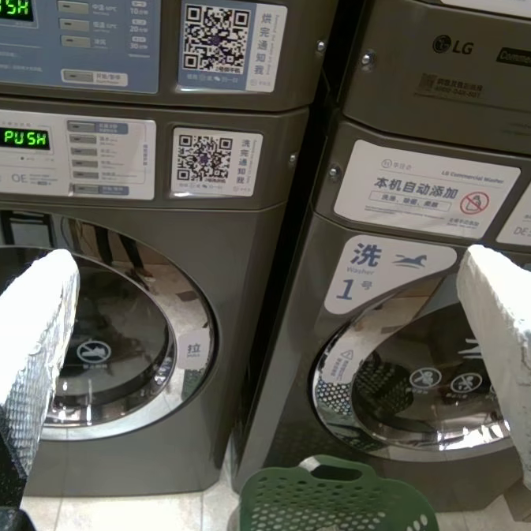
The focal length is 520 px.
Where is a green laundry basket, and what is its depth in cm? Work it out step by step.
Pixel: (293, 502)
Endpoints: (240, 504), (429, 505)
Span in the image = √((429 - 240)² + (505 - 504)²) = 189 px
Actual span ≈ 37.8 cm
Depth = focal length · actual span / span in the image = 520 · 37.8 / 189 = 104.0 cm
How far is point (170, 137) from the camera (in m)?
0.581
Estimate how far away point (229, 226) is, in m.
0.685
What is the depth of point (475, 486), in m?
1.226
